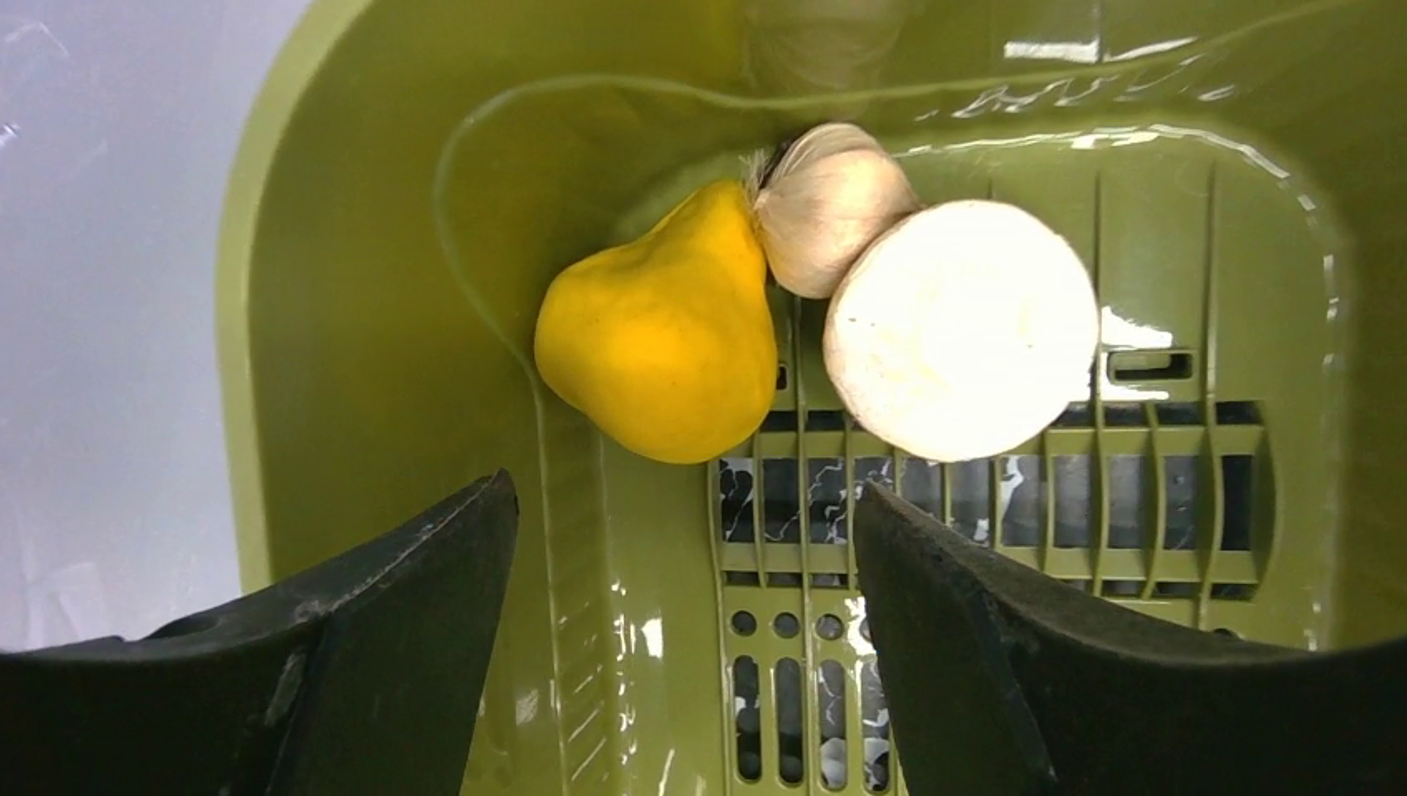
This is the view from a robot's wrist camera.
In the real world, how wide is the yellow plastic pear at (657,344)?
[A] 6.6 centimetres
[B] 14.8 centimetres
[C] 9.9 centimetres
A
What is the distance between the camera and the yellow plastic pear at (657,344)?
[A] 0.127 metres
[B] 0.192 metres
B
